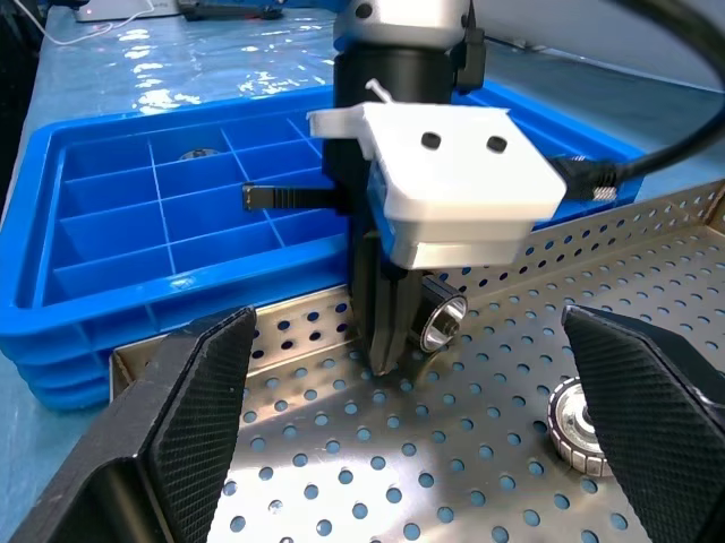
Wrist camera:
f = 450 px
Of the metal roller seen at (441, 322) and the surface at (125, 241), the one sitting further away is the surface at (125, 241).
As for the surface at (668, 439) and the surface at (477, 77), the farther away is the surface at (477, 77).
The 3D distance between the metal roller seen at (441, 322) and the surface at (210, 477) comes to 6.2 in.
